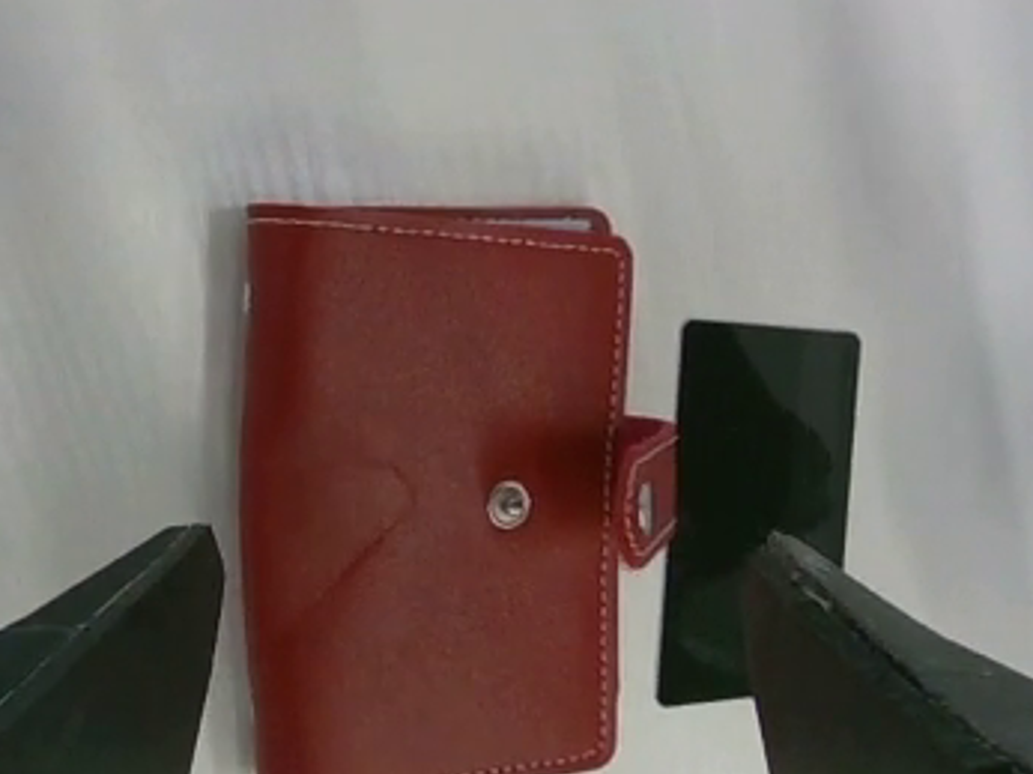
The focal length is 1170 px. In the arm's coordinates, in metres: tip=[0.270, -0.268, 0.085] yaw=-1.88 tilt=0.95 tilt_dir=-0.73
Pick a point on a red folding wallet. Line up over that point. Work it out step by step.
Red folding wallet: pixel (446, 476)
Where the gripper would land: (314, 520)
Gap right in the image ≈ 0.024 m
Gap up in the image ≈ 0.007 m
Image right, in the arm's axes = (cos(yaw), sin(yaw)) = (cos(-1.88), sin(-1.88)) = (-0.304, -0.953)
Image up, in the arm's axes = (-sin(yaw), cos(yaw)) = (0.953, -0.304)
Move = gap right × image right + gap up × image up = 0.024 × (-0.304, -0.953) + 0.007 × (0.953, -0.304) = (-0.001, -0.025) m
Goal = tip + move = (0.270, -0.268) + (-0.001, -0.025) = (0.269, -0.293) m
Distance to move = √((-0.001)² + (-0.025)²) = 0.025 m
Lined up already (within 0.02 m)? 0.025 ≥ 0.02, so no
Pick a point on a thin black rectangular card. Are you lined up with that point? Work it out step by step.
Thin black rectangular card: pixel (765, 392)
Where the gripper would land: (314, 520)
Gap right in the image ≈ 0.113 m
Gap up in the image ≈ 0.020 m
Image right, in the arm's axes = (cos(yaw), sin(yaw)) = (cos(-1.88), sin(-1.88)) = (-0.304, -0.953)
Image up, in the arm's axes = (-sin(yaw), cos(yaw)) = (0.953, -0.304)
Move = gap right × image right + gap up × image up = 0.113 × (-0.304, -0.953) + 0.020 × (0.953, -0.304) = (-0.015, -0.114) m
Goal = tip + move = (0.270, -0.268) + (-0.015, -0.114) = (0.255, -0.382) m
Distance to move = √((-0.015)² + (-0.114)²) = 0.115 m
Lined up (within 0.02 m)? 0.115 ≥ 0.02, so no
